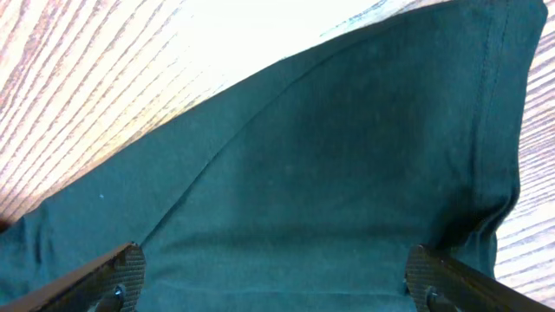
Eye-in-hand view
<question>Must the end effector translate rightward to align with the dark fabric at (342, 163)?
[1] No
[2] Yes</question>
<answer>2</answer>
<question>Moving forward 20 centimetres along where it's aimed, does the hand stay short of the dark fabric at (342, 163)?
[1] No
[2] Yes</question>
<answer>1</answer>
